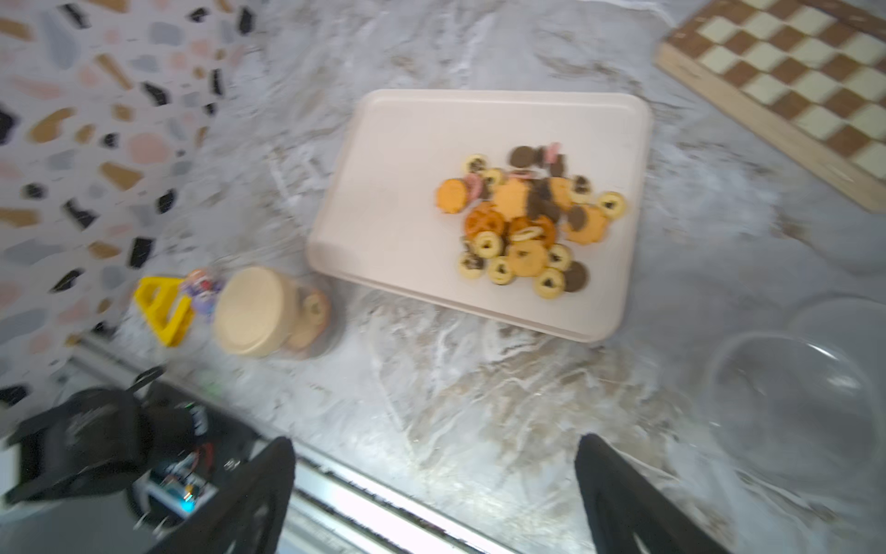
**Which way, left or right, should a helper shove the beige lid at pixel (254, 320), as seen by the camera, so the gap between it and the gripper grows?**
Left.

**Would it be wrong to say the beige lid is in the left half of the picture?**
No.

